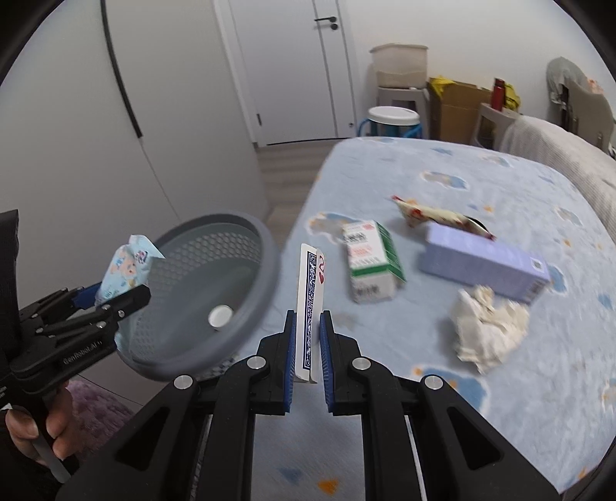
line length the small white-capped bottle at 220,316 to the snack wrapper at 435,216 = 41.0 cm.
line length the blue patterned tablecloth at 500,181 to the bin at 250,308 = 49.3 cm.
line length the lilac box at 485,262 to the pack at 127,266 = 33.7 cm.
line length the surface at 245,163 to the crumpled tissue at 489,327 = 98.6 cm.
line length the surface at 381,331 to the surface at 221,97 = 90.0 cm.
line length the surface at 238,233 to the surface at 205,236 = 7.1 cm.
